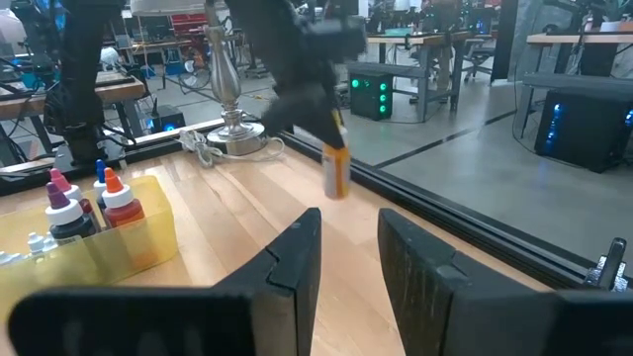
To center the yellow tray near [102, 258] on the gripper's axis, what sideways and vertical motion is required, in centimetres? 23.1 cm left and 13.8 cm down
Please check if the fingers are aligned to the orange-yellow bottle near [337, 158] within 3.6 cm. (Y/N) N
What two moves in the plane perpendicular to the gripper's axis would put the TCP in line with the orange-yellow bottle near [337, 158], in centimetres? 1.8 cm right and 6.1 cm down
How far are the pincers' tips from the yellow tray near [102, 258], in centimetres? 32.4 cm
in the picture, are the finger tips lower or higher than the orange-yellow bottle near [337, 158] lower
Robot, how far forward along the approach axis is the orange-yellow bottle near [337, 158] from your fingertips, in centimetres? 28.2 cm
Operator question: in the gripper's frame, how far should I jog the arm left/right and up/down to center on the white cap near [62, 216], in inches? 10.2 in left and 3.5 in down
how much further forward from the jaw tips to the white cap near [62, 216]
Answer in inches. 7.1 in
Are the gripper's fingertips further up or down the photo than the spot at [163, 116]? down
